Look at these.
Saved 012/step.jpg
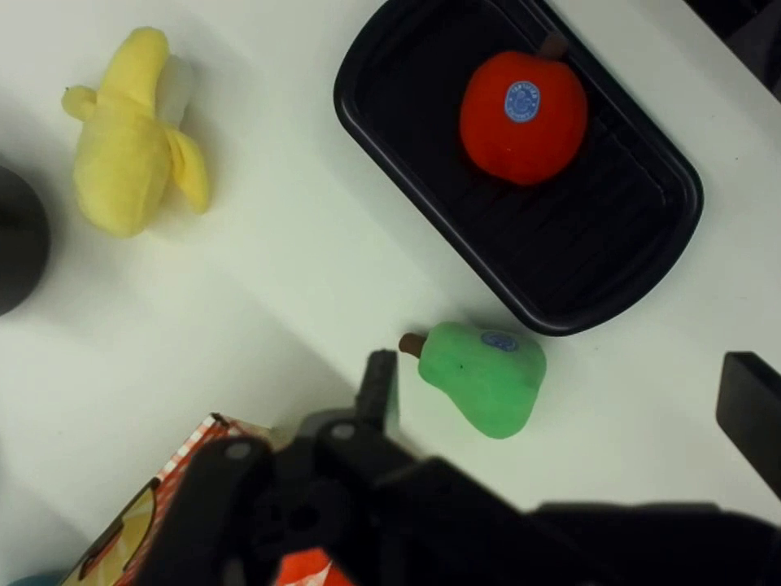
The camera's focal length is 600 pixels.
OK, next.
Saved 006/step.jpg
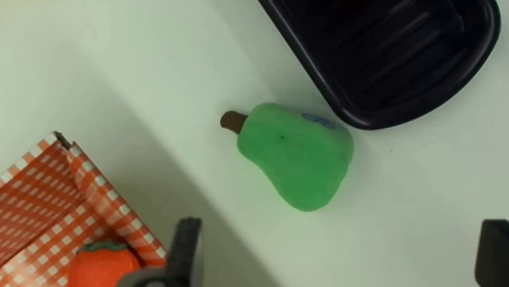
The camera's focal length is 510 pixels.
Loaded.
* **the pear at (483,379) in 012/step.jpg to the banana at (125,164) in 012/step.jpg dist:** 25.3 centimetres.
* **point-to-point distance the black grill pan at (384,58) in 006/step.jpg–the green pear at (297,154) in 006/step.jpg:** 12.4 centimetres.
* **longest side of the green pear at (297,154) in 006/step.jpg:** 8.1 centimetres.
